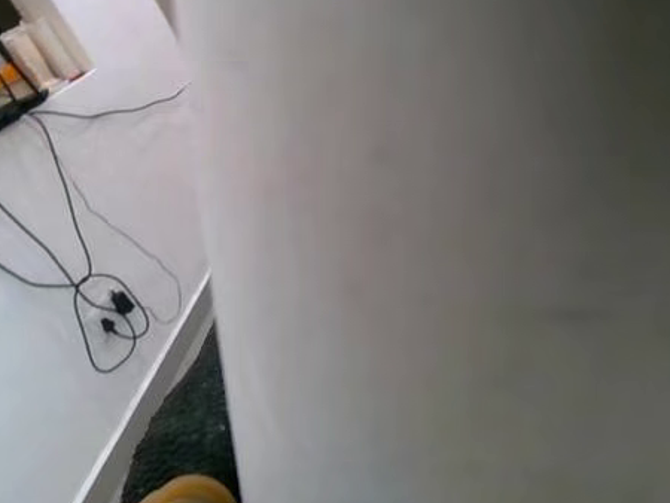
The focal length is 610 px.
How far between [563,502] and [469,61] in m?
0.046

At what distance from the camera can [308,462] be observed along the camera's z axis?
6.3cm

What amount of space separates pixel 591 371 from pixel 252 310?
0.107ft

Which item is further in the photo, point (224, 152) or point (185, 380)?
point (185, 380)

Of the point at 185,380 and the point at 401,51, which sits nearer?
the point at 401,51

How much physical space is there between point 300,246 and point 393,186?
0.011 m

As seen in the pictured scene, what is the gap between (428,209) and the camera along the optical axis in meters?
0.050

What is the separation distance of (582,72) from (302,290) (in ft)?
0.100

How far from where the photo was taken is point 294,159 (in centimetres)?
5.2

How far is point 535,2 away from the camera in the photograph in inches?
1.73

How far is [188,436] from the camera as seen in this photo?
0.075 metres

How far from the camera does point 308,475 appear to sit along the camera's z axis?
6.4 centimetres

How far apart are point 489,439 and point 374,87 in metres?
0.035

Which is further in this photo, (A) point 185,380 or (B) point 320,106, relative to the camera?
(A) point 185,380

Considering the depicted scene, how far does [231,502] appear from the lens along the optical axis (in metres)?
0.069

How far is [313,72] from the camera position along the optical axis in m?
0.049

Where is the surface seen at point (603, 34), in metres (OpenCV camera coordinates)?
(0.020, -0.016, 0.044)

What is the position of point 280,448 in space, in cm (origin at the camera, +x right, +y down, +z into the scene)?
(-0.6, 2.1, 6.4)

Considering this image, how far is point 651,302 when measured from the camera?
0.169ft

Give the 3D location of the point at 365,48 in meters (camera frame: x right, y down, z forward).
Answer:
(0.002, -0.016, 0.047)

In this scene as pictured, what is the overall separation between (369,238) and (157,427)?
0.044 m
